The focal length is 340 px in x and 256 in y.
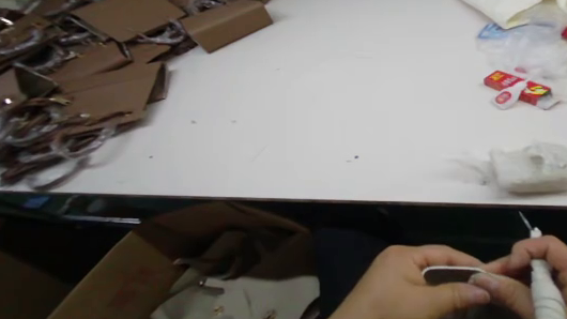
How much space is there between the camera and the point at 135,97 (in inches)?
36.24

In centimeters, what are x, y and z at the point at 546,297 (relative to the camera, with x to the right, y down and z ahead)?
(18.8, 13.0, 24.3)

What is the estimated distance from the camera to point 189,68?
1.02m

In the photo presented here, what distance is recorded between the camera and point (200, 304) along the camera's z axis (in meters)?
1.06

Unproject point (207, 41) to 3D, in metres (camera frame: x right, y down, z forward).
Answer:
(-0.218, -0.456, 0.999)

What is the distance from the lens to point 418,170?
488 millimetres

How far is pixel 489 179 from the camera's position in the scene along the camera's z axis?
418 mm

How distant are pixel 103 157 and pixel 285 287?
0.55 metres

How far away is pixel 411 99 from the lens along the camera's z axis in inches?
22.14

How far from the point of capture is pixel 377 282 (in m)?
0.32

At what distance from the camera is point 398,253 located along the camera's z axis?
32.3cm

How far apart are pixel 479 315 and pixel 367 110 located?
398mm

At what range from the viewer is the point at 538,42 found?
462mm

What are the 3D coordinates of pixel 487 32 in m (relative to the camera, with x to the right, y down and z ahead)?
(0.421, -0.343, 0.574)
